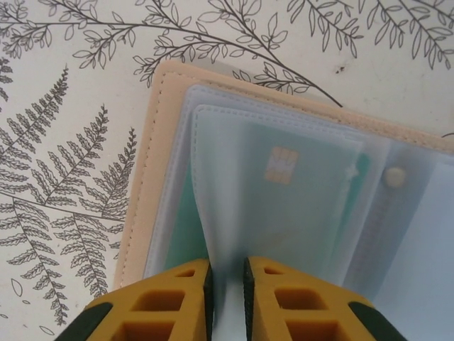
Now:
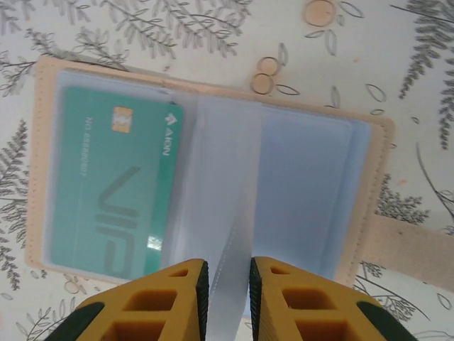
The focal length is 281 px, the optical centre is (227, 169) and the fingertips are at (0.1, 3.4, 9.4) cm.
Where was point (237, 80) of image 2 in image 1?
[445, 113]
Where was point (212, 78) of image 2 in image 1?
[407, 98]
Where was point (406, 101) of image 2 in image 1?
out of view
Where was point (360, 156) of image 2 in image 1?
out of view
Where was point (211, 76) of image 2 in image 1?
[406, 94]
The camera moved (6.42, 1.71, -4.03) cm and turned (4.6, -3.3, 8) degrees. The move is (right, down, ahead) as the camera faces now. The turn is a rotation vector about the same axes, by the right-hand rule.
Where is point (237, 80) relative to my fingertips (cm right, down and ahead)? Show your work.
Match in image 1: (445, 113)
Lens distortion: small
Without the rotation = (445, 113) rotated by (-4.6, 3.3, -8) degrees = (459, 102)
Parallax in x = 459 − 237 = 222 px
Pixels from centre = 459 − 227 = 232 px
Depth = (focal length × move right − pixels from centre × move ahead) ÷ parallax = (281 × 6.42 − 232 × (-4.03)) ÷ 222 = (1804.02 − (-934.96)) ÷ 222 = 2738.98 ÷ 222 = 12.3 cm
Right of the camera = (x − centre x) × depth ÷ focal length = (237 − 227) × 12.3 ÷ 281 = 0.4 cm
Down from the camera = (y − centre y) × depth ÷ focal length = (80 − 169) × 12.3 ÷ 281 = -3.9 cm
From the fingertips = (right, down, depth) − fingertips = (0.4, -3.9, 12.3) − (0.1, 3.4, 9.4) = (0.3, -7.3, 2.9) cm
Would the fingertips close on that exact spot? no
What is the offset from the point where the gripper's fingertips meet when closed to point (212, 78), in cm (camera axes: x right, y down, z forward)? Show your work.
Match in image 1: (407, 98)
Lens distortion: small
Without the rotation = (407, 98) rotated by (-4.6, 3.3, -8) degrees = (416, 94)
Parallax in x = 416 − 212 = 204 px
Pixels from centre = 416 − 227 = 189 px
Depth = (focal length × move right − pixels from centre × move ahead) ÷ parallax = (281 × 6.42 − 189 × (-4.03)) ÷ 204 = (1804.02 − (-761.67)) ÷ 204 = 2565.69 ÷ 204 = 12.6 cm
Right of the camera = (x − centre x) × depth ÷ focal length = (212 − 227) × 12.6 ÷ 281 = -0.7 cm
Down from the camera = (y − centre y) × depth ÷ focal length = (78 − 169) × 12.6 ÷ 281 = -4.1 cm
From the fingertips = (right, down, depth) − fingertips = (-0.7, -4.1, 12.6) − (0.1, 3.4, 9.4) = (-0.8, -7.5, 3.2) cm
Would the fingertips close on that exact spot? no
